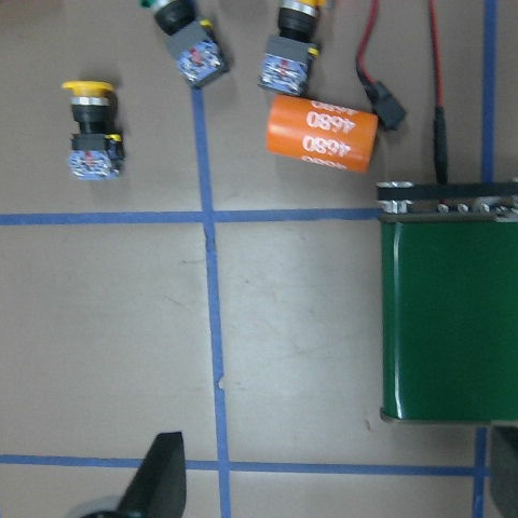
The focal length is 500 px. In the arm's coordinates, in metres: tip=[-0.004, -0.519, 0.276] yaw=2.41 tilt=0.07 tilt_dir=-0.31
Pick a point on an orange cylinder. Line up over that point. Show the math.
Orange cylinder: pixel (314, 132)
Where the gripper would land: (330, 280)
Error right in the image ≈ -0.011 m
Error up in the image ≈ 0.123 m
Image right, in the arm's axes = (cos(yaw), sin(yaw)) = (cos(2.41), sin(2.41)) = (-0.744, 0.668)
Image up, in the arm's axes = (-sin(yaw), cos(yaw)) = (-0.668, -0.744)
Move = error right × image right + error up × image up = -0.011 × (-0.744, 0.668) + 0.123 × (-0.668, -0.744) = (-0.074, -0.099) m
Goal = tip + move = (-0.004, -0.519) + (-0.074, -0.099) = (-0.078, -0.618) m
Length of the move = √((-0.074)² + (-0.099)²) = 0.124 m
Lined up to begin with (within 0.02 m)? 0.124 ≥ 0.02, so no
